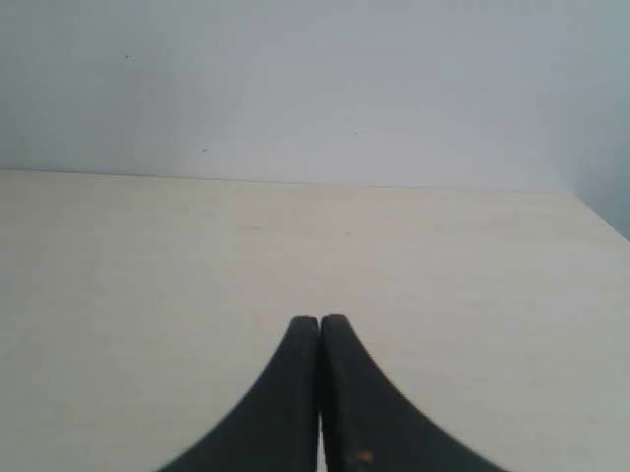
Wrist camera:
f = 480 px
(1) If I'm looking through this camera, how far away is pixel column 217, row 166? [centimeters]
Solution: Roughly 68.2cm
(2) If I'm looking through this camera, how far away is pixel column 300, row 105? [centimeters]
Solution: Roughly 64.3cm
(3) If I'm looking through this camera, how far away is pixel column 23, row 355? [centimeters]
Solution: Roughly 35.3cm
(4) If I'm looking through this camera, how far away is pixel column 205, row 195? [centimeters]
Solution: Roughly 63.9cm
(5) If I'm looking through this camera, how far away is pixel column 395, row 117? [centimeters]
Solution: Roughly 64.8cm
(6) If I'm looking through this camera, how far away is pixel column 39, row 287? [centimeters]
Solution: Roughly 43.0cm
